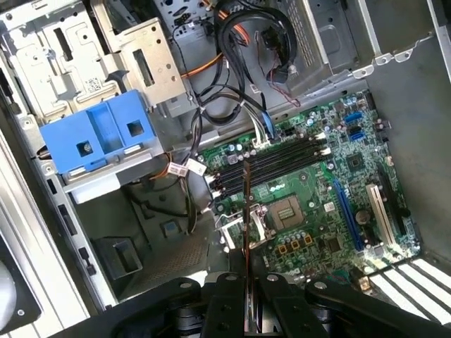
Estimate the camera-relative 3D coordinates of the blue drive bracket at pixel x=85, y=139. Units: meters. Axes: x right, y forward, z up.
(-0.108, 0.213, 0.025)

